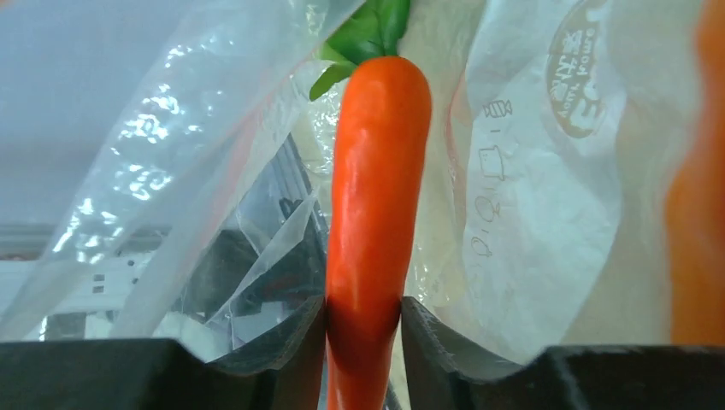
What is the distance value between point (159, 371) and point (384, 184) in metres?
0.086

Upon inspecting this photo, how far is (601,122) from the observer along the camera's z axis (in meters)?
0.189

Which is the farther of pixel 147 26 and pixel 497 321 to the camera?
pixel 147 26

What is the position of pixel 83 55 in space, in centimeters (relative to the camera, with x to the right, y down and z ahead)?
(-36.2, -19.6, 46.4)

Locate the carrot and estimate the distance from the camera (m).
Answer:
[376, 188], 0.112 m

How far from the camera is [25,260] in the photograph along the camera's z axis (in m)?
0.325

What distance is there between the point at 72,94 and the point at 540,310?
24.00 inches

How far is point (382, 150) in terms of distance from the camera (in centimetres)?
11.0

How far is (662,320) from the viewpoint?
0.536 ft

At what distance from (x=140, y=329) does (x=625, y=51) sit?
0.418m

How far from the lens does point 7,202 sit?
0.524 m

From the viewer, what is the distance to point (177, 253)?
0.369 m

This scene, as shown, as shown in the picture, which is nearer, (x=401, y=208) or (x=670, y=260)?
(x=401, y=208)

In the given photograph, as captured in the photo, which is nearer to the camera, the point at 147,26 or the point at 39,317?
the point at 39,317

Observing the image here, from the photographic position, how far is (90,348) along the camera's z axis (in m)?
0.033

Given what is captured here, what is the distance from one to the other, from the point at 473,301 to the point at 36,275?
37.2 cm

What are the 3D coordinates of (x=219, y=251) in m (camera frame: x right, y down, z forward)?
(-0.155, 0.044, 0.384)

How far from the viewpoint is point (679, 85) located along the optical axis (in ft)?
0.530

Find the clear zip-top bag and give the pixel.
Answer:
(547, 196)
